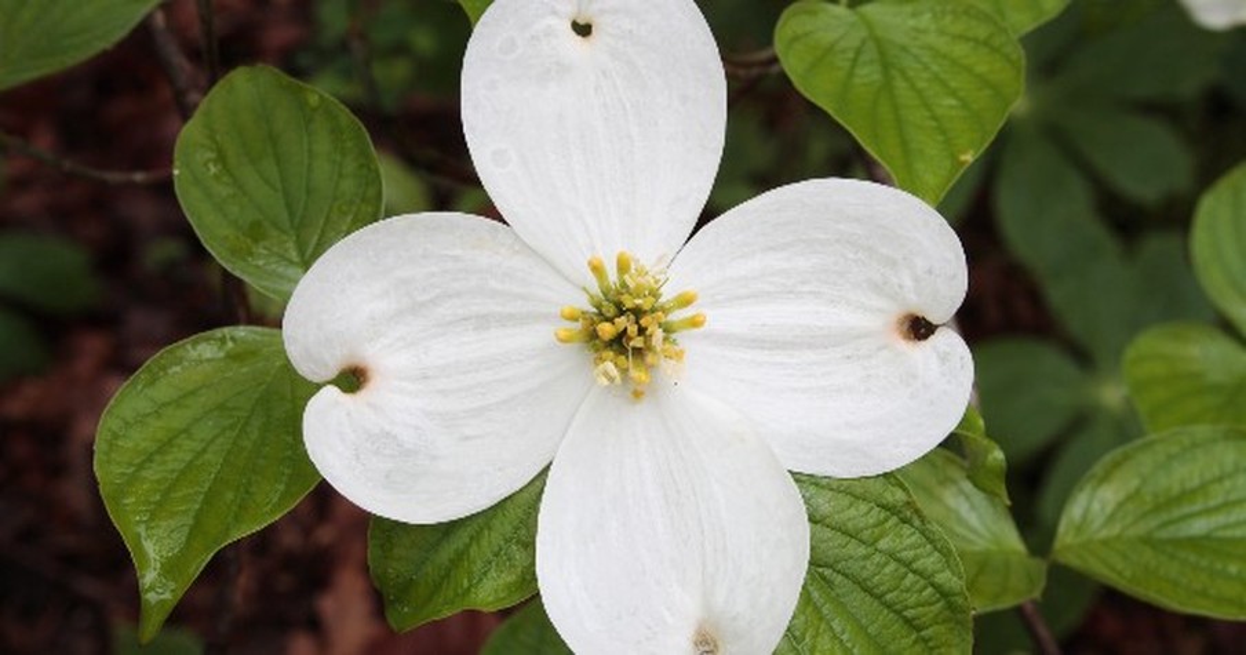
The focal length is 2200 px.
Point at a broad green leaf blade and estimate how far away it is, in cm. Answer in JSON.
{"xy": [200, 457], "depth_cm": 27.8}
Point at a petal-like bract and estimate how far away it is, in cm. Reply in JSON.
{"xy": [433, 366], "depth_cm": 26.9}
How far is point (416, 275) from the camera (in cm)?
26.6
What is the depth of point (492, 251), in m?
0.271
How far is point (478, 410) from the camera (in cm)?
27.1
